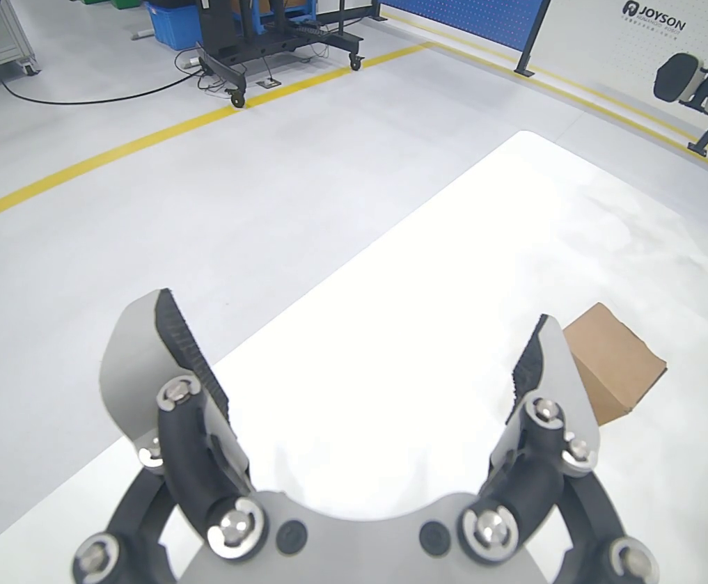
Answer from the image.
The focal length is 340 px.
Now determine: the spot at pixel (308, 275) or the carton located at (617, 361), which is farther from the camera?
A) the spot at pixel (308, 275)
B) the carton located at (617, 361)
A

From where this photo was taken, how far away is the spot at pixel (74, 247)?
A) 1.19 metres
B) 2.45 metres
A

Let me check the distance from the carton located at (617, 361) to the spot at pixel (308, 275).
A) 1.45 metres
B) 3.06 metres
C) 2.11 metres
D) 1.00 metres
D

